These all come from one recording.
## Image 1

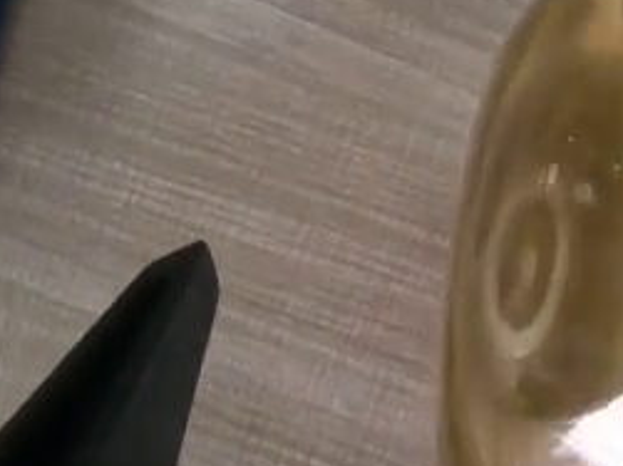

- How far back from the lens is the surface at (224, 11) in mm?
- 182 millimeters
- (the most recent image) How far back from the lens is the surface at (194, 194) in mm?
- 180 millimeters
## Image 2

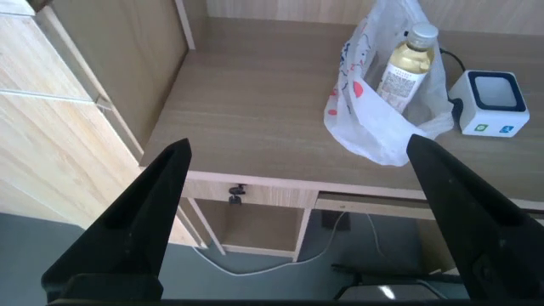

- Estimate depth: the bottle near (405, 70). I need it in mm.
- 427 millimeters
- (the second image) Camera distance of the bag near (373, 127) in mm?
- 435 millimeters
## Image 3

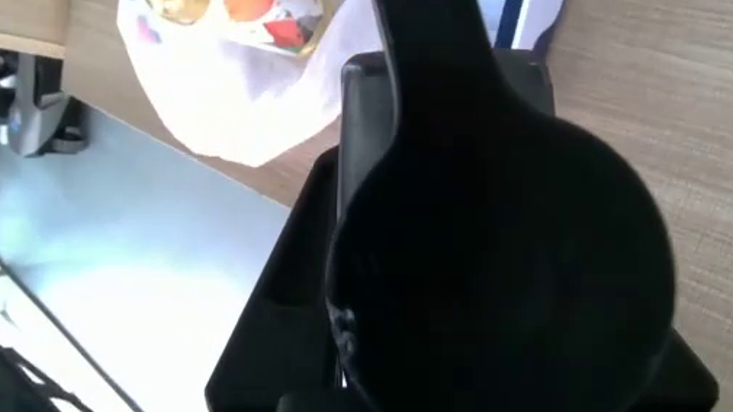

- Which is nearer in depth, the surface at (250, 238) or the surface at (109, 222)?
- the surface at (250, 238)
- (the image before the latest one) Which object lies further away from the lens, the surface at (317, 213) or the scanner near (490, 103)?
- the surface at (317, 213)
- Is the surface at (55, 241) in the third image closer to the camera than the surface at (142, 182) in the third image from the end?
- no
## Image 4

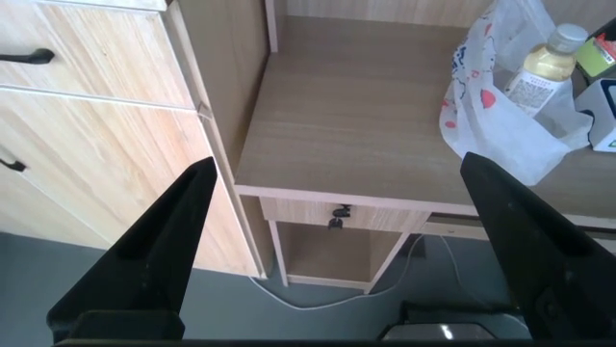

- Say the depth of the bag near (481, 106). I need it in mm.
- 452 millimeters
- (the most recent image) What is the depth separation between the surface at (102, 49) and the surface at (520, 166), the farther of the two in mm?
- 87 millimeters
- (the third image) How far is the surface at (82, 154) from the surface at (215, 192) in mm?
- 884 millimeters
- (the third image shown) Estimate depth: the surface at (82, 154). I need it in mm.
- 2056 millimeters
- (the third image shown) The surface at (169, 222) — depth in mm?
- 1719 millimeters
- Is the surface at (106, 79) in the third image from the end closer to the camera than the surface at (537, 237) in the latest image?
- no
